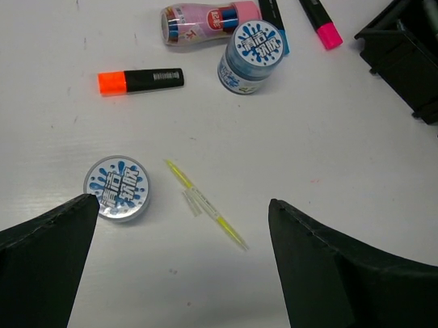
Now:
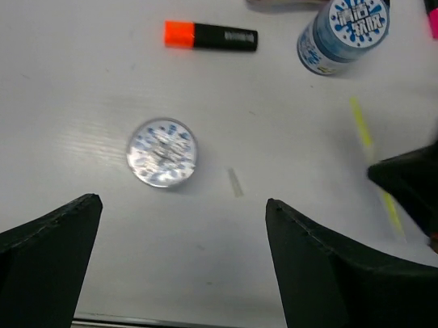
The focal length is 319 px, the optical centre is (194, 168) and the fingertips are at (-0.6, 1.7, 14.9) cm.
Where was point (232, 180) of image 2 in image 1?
[187, 201]
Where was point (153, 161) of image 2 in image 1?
[109, 197]
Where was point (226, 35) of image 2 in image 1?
[155, 76]
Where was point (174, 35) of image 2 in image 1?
[108, 85]
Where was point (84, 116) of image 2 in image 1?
[37, 173]
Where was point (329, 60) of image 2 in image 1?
[246, 80]
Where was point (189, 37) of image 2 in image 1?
[122, 84]
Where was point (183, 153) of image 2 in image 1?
[135, 184]
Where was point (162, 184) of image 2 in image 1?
[122, 215]
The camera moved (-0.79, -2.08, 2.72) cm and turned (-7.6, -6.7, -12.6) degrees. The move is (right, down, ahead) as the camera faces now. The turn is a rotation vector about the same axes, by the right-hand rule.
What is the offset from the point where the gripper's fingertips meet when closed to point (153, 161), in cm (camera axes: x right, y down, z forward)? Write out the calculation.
In image 1: (109, 197)
Lens distortion: small
With the camera's turn undone = (109, 197) rotated by (7.6, 6.7, 12.6) degrees = (148, 140)
Disparity in y = 140 - 161 = -21 px
Pixels from centre = 140 - 168 = -28 px
Depth = (focal length × move down - pixels from centre × move ahead) / disparity = (319 × (-2.08) - (-28) × 2.72) / (-21) = (-663.52 - (-76.16)) / (-21) = -587.36 / (-21) = 28.0 cm
Right of the camera = (x - centre x) × depth / focal length = (153 - 194) × 28.0 / 319 = -3.6 cm
Down from the camera = (y - centre y) × depth / focal length = (161 - 168) × 28.0 / 319 = -0.6 cm
Offset = (right, down, depth) - fingertips = (-3.6, -0.6, 28.0) - (-0.6, 1.7, 14.9) = (-3.0, -2.3, 13.1) cm
Between the fingers? no
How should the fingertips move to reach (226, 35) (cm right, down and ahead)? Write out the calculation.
In image 1: (155, 76)
Lens distortion: small
With the camera's turn undone = (155, 76) rotated by (7.6, 6.7, 12.6) degrees = (218, 26)
Disparity in y = 26 - 35 = -9 px, too small to triangulate
Estimated depth ≈ 34.4 cm
Right of the camera ≈ 3.5 cm
Down from the camera ≈ -14.5 cm
Offset = (right, down, depth) - fingertips = (3.5, -14.5, 34.4) - (-0.6, 1.7, 14.9) = (4.1, -16.2, 19.5) cm
Between the fingers? no
